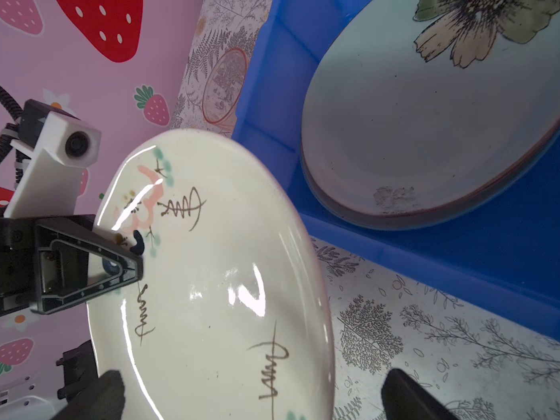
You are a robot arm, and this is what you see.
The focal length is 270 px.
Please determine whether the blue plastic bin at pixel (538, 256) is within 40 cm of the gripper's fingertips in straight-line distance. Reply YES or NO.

YES.

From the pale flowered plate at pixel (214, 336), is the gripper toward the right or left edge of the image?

Right.

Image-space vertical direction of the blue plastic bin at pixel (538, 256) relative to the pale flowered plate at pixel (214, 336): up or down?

Up.

